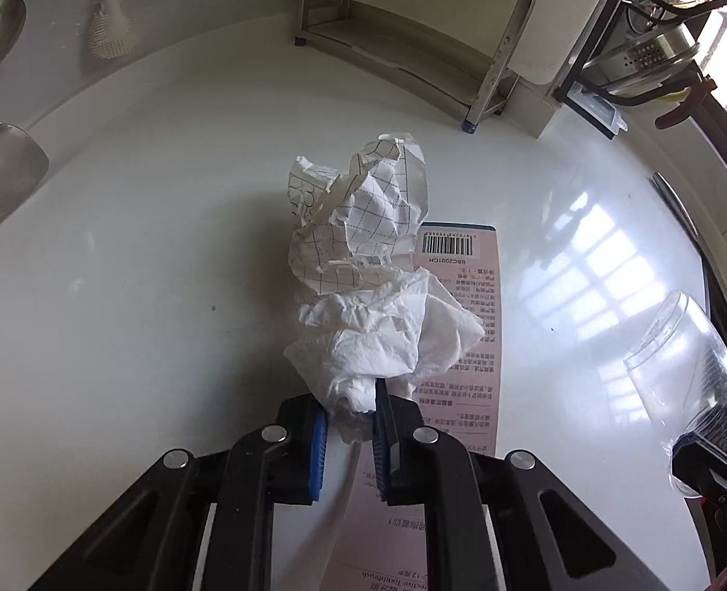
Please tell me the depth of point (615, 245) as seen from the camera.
~8.4 in.
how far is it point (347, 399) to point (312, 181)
~3.2 in.
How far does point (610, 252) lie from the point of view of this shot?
~8.2 in.
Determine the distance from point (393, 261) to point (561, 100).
~11.2 in.
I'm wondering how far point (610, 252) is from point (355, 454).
~9.9 in.
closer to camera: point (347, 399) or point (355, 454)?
Point (347, 399).
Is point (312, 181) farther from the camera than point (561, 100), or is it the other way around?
Point (561, 100).
